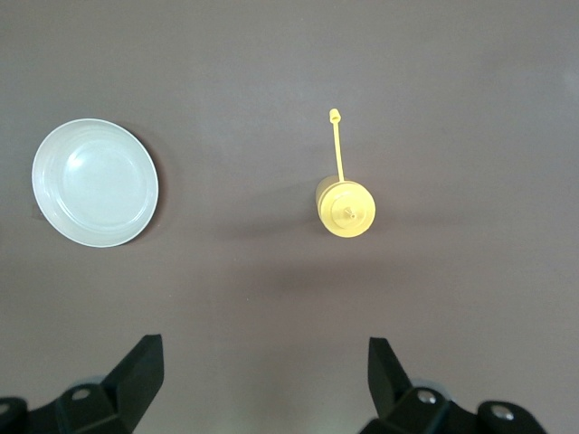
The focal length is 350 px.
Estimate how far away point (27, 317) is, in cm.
60.6
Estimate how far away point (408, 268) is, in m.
0.57
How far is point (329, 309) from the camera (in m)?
0.58
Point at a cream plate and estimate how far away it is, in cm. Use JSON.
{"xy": [95, 184], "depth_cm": 55.6}
